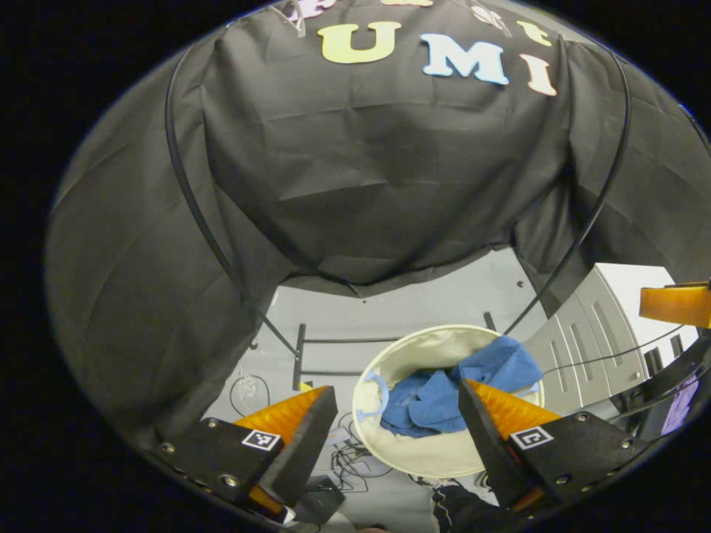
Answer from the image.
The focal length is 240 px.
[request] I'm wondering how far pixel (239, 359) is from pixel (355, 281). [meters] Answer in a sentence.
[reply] The distance of pixel (355, 281) from pixel (239, 359) is about 0.662 meters.
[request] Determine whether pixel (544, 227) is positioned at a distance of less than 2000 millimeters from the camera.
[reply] yes
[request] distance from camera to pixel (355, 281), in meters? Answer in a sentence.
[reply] Pixel (355, 281) is at a depth of 1.070 meters.
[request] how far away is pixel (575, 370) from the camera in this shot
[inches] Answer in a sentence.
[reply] The camera sees pixel (575, 370) at a depth of 14.6 inches.
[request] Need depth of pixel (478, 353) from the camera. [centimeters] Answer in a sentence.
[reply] Seen from the camera, pixel (478, 353) lies at a depth of 44.0 centimeters.
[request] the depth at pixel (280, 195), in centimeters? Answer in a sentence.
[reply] Measured from the camera, pixel (280, 195) is 83.4 centimeters away.
